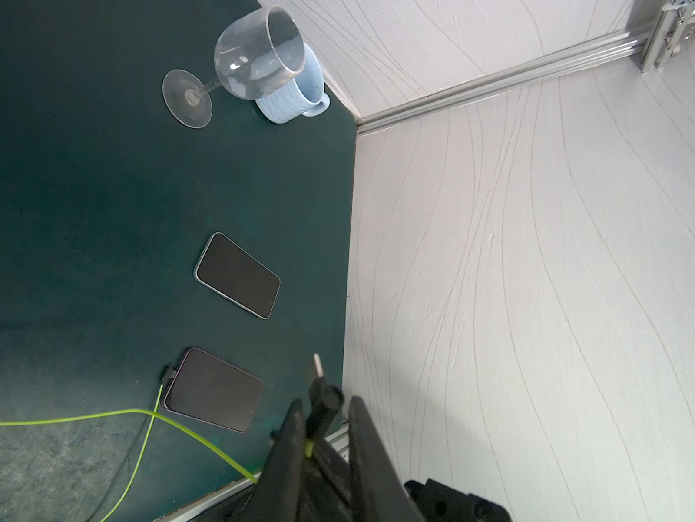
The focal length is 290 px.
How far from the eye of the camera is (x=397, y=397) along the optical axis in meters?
0.67

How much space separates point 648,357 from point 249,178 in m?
0.67

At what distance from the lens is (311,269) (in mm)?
589

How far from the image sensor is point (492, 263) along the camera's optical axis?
61.9cm

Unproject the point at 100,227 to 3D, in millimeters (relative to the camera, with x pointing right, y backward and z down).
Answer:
(-258, -286, -33)

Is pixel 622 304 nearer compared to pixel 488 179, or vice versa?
pixel 622 304

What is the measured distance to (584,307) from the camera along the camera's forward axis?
537 mm

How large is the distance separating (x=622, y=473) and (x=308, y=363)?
1.686 ft

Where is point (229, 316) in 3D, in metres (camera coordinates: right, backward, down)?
(-0.174, -0.418, 0.076)

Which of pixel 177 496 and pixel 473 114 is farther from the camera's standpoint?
pixel 473 114

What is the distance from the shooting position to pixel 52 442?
0.25 metres

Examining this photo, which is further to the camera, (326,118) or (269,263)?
(326,118)

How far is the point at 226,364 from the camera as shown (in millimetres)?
411

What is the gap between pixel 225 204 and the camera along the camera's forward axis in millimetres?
417

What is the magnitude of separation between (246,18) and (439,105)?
23.02 inches

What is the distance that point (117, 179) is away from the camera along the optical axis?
0.30m

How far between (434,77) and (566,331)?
22.29 inches

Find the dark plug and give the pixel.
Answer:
(321, 391)
